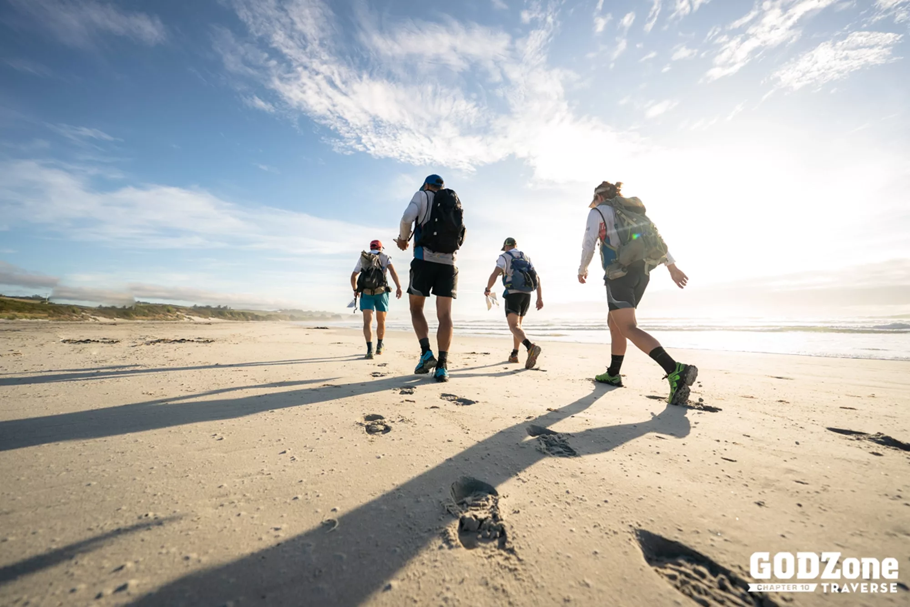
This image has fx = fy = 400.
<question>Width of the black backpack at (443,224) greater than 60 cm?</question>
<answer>no</answer>
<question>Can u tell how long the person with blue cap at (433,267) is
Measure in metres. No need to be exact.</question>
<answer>1.65 m</answer>
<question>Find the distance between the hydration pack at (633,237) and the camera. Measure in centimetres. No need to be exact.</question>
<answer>294 cm</answer>
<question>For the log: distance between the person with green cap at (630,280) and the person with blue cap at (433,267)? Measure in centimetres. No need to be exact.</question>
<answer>151 cm</answer>
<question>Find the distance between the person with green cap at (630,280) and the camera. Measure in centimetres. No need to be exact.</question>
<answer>298 cm</answer>
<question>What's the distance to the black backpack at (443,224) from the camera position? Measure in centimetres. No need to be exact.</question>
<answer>315 cm</answer>
